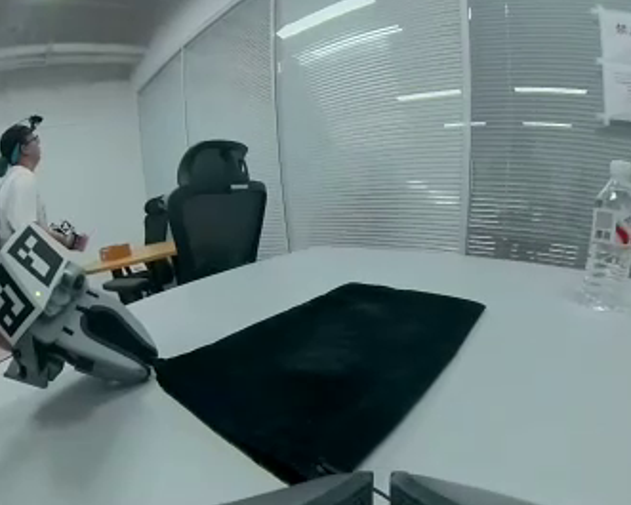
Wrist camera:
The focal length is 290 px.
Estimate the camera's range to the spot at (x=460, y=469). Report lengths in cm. About 12.3 cm.
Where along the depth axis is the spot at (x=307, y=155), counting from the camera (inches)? About 66.0 in from the camera.
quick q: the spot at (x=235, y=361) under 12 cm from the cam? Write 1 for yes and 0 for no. 0
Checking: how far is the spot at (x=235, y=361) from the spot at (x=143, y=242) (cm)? That's roughly 346.7 cm.
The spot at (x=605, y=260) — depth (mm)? It's roughly 294 mm from the lens.
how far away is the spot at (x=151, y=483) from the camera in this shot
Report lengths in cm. About 15.1 cm.
